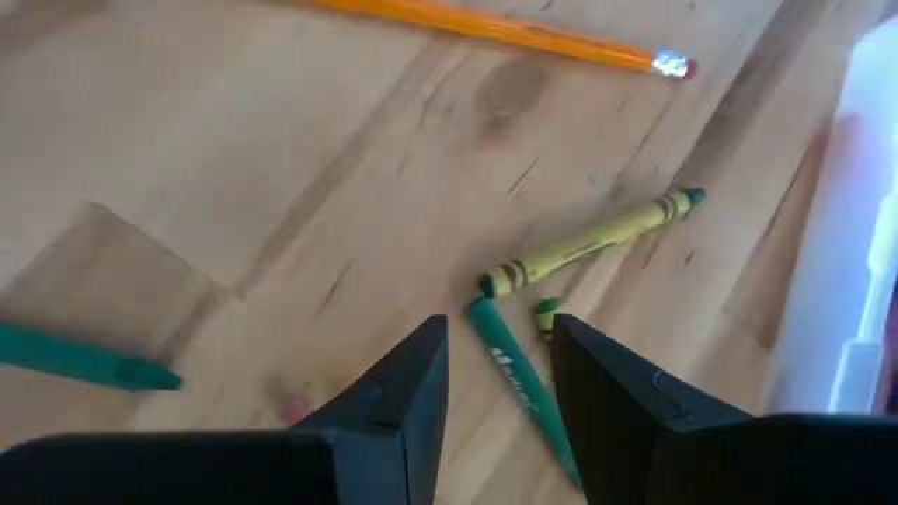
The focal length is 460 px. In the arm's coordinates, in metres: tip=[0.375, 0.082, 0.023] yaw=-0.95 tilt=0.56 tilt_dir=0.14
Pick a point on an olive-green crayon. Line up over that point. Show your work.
Olive-green crayon: pixel (597, 241)
Where the gripper would land: (465, 327)
Error right in the picture ≈ 0.045 m
Error up in the picture ≈ 0.028 m
Picture right, in the arm's axes = (cos(yaw), sin(yaw)) = (cos(-0.95), sin(-0.95)) = (0.582, -0.813)
Picture up, in the arm's axes = (-sin(yaw), cos(yaw)) = (0.813, 0.582)
Move = error right × picture right + error up × picture up = 0.045 × (0.582, -0.813) + 0.028 × (0.813, 0.582) = (0.049, -0.020) m
Target = tip + move = (0.375, 0.082) + (0.049, -0.020) = (0.424, 0.062) m
Distance to move = √(0.049² + (-0.020)²) = 0.053 m
Lined up already (within 0.02 m)? 0.053 ≥ 0.02, so no
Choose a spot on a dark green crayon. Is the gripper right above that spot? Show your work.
Dark green crayon: pixel (518, 382)
Where the gripper would land: (465, 327)
Error right in the picture ≈ 0.016 m
Error up in the picture ≈ -0.017 m
Picture right, in the arm's axes = (cos(yaw), sin(yaw)) = (cos(-0.95), sin(-0.95)) = (0.582, -0.813)
Picture up, in the arm's axes = (-sin(yaw), cos(yaw)) = (0.813, 0.582)
Move = error right × picture right + error up × picture up = 0.016 × (0.582, -0.813) + (-0.017) × (0.813, 0.582) = (-0.005, -0.023) m
Target = tip + move = (0.375, 0.082) + (-0.005, -0.023) = (0.370, 0.059) m
Distance to move = √((-0.005)² + (-0.023)²) = 0.024 m
Lined up (within 0.02 m)? 0.024 ≥ 0.02, so no
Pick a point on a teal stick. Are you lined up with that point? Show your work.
Teal stick: pixel (84, 359)
Where the gripper would land: (465, 327)
Error right in the picture ≈ -0.097 m
Error up in the picture ≈ -0.007 m
Picture right, in the arm's axes = (cos(yaw), sin(yaw)) = (cos(-0.95), sin(-0.95)) = (0.582, -0.813)
Picture up, in the arm's axes = (-sin(yaw), cos(yaw)) = (0.813, 0.582)
Move = error right × picture right + error up × picture up = -0.097 × (0.582, -0.813) + (-0.007) × (0.813, 0.582) = (-0.062, 0.075) m
Target = tip + move = (0.375, 0.082) + (-0.062, 0.075) = (0.313, 0.157) m
Distance to move = √((-0.062)² + 0.075²) = 0.097 m
Lined up (within 0.02 m)? 0.097 ≥ 0.02, so no
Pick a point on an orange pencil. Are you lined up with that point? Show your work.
Orange pencil: pixel (483, 23)
Where the gripper would land: (465, 327)
Error right in the picture ≈ 0.003 m
Error up in the picture ≈ 0.096 m
Picture right, in the arm's axes = (cos(yaw), sin(yaw)) = (cos(-0.95), sin(-0.95)) = (0.582, -0.813)
Picture up, in the arm's axes = (-sin(yaw), cos(yaw)) = (0.813, 0.582)
Move = error right × picture right + error up × picture up = 0.003 × (0.582, -0.813) + 0.096 × (0.813, 0.582) = (0.080, 0.053) m
Target = tip + move = (0.375, 0.082) + (0.080, 0.053) = (0.455, 0.135) m
Distance to move = √(0.080² + 0.053²) = 0.096 m
Lined up (within 0.02 m)? 0.096 ≥ 0.02, so no
